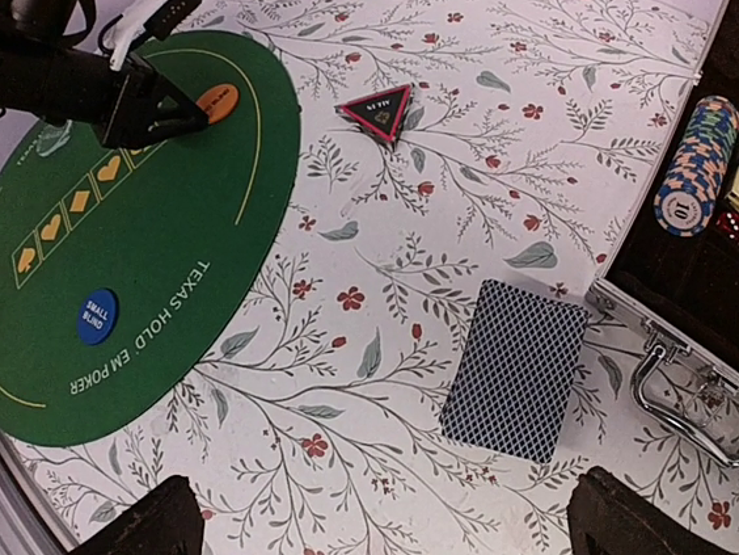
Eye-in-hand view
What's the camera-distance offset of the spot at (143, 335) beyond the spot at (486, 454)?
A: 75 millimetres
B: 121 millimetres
A: 75 millimetres
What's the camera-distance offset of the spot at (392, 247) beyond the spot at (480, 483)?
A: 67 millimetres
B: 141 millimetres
A: 67 millimetres
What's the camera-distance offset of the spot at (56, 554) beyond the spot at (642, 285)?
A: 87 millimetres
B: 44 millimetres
B: 44 millimetres
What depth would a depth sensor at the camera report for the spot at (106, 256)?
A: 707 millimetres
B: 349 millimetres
B: 349 millimetres
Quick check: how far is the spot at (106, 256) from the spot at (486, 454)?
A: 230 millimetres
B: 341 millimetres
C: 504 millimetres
B: 341 millimetres
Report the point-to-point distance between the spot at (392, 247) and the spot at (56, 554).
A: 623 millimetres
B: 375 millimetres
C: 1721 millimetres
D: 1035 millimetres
B: 375 millimetres
